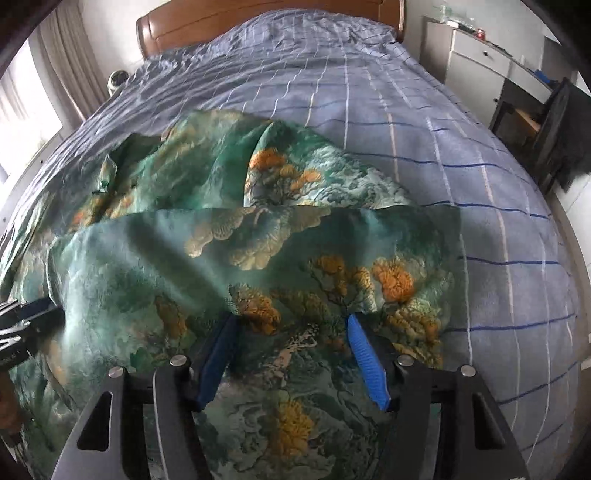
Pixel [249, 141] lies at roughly 17.2 cm from the camera.
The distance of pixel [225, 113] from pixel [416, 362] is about 27.1 cm.
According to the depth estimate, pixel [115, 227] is 11.9 cm from the camera.
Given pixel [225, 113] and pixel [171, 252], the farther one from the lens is pixel [225, 113].
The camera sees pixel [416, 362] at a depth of 6.9 cm.
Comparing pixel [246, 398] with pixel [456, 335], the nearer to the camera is pixel [246, 398].
